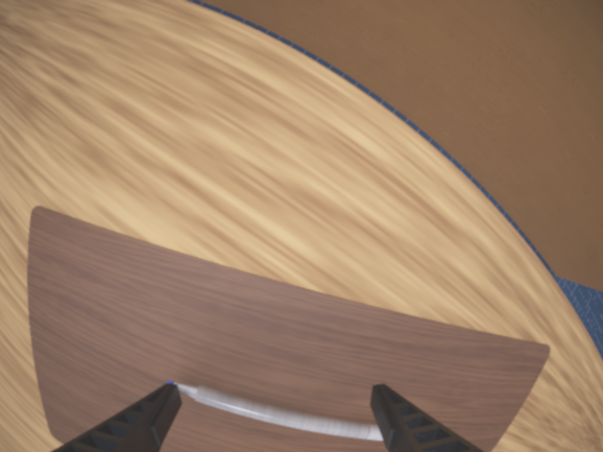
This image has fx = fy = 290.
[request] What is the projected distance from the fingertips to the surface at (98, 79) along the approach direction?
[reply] 1.3 centimetres.
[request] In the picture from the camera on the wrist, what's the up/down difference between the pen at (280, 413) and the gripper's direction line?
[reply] Down 1.1 centimetres.
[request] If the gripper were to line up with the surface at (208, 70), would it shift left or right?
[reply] Left.
